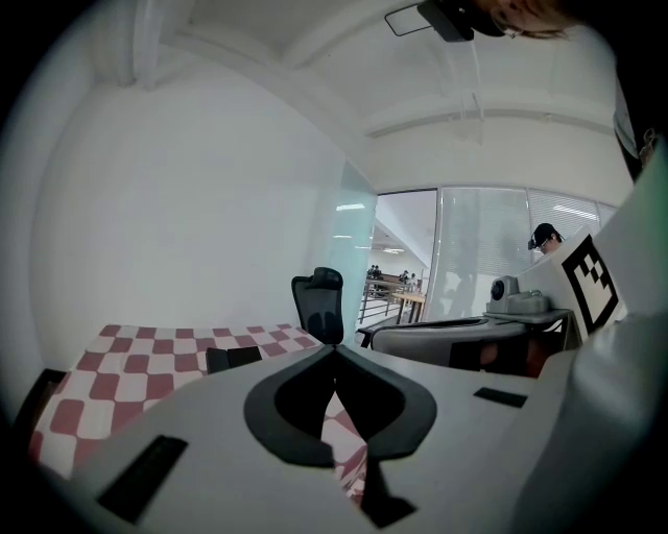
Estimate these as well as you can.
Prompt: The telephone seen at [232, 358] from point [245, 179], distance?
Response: 1166 millimeters

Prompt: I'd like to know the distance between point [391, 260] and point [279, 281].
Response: 2675 millimeters

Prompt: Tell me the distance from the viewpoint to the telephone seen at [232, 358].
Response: 269 millimeters

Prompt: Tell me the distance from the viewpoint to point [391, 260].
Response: 3320 millimeters

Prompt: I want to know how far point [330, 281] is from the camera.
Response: 1232 millimeters

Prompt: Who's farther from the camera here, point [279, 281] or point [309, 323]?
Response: point [279, 281]

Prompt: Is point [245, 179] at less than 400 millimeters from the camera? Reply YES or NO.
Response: NO

